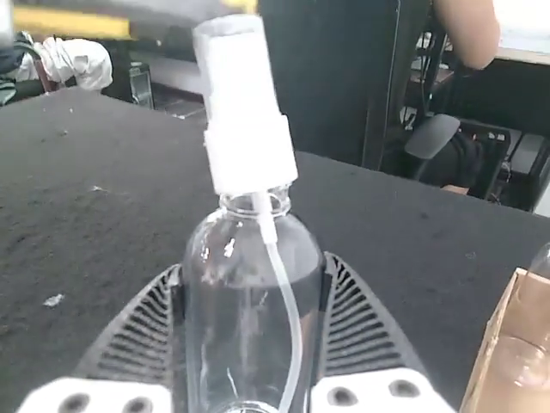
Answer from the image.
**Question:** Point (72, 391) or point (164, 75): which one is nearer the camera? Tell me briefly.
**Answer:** Point (72, 391), I think.

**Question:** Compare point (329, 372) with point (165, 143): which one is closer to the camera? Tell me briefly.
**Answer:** Should be point (329, 372).

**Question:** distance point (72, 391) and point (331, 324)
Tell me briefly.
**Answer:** About 5.9 cm, straight-line.

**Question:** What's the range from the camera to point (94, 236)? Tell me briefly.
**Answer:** The depth is 33.5 cm.

